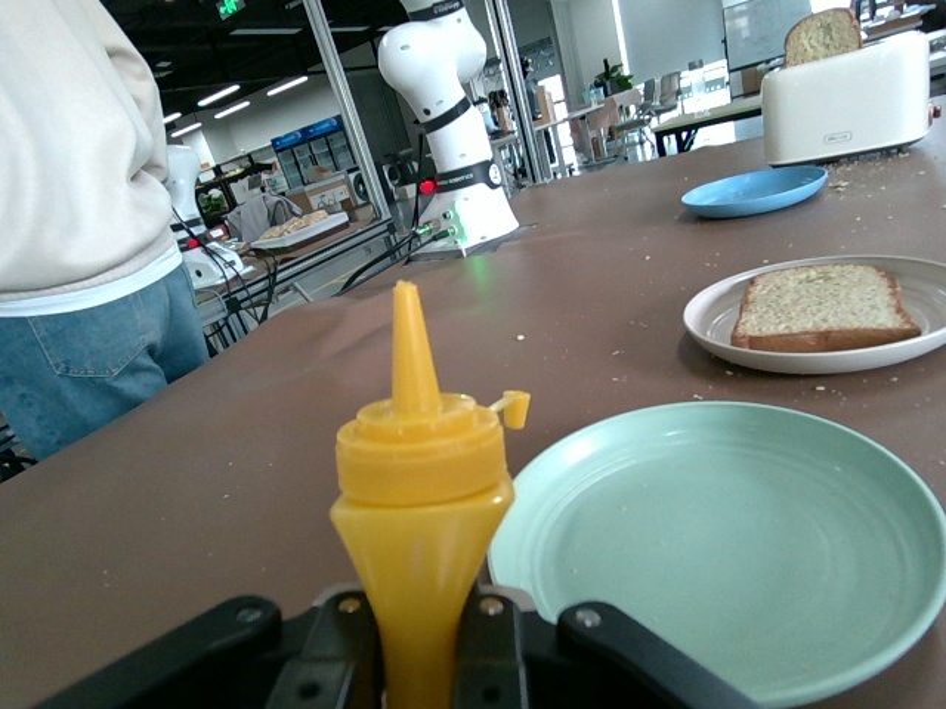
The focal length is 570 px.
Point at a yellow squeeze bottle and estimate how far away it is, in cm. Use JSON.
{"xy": [424, 483], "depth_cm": 11.0}
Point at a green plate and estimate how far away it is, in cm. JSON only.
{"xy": [757, 532], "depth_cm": 27.5}
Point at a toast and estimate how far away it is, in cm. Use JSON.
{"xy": [832, 306], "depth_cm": 42.6}
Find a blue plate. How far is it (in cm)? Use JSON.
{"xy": [800, 180], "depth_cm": 83.6}
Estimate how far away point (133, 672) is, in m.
0.097
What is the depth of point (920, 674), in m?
0.203
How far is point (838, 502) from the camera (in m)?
0.272
